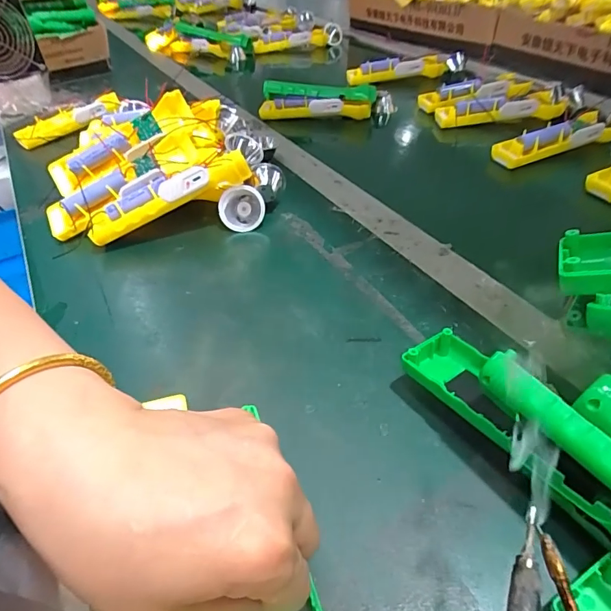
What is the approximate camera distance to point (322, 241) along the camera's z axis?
16.21 inches

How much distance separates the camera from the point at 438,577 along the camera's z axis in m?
0.209

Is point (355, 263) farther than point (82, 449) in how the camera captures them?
Yes

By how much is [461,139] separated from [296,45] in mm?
526

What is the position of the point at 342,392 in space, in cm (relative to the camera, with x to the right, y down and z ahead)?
(2.5, 5.8, 29.1)

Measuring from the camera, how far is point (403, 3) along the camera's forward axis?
0.921 metres

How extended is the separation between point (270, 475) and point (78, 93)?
2.975 ft

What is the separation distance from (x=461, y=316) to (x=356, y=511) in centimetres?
17.1

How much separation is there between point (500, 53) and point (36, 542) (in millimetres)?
967

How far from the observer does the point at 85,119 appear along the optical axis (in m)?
0.641

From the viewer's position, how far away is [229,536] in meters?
0.139

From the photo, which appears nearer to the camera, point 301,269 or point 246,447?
point 246,447

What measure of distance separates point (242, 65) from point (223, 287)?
71.1cm

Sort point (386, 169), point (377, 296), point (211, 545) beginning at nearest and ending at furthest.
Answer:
point (211, 545) → point (377, 296) → point (386, 169)

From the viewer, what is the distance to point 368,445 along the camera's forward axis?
262 mm

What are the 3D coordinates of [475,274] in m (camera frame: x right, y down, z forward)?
(0.144, -0.026, 0.366)

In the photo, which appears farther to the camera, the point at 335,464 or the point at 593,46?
the point at 593,46

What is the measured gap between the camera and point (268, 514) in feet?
0.484

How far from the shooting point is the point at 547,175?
1.823ft

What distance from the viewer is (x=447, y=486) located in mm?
240

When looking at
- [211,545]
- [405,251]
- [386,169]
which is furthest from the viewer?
[386,169]

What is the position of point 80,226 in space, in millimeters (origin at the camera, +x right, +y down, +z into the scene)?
(-225, -79, 432)

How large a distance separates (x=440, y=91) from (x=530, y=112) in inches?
5.11
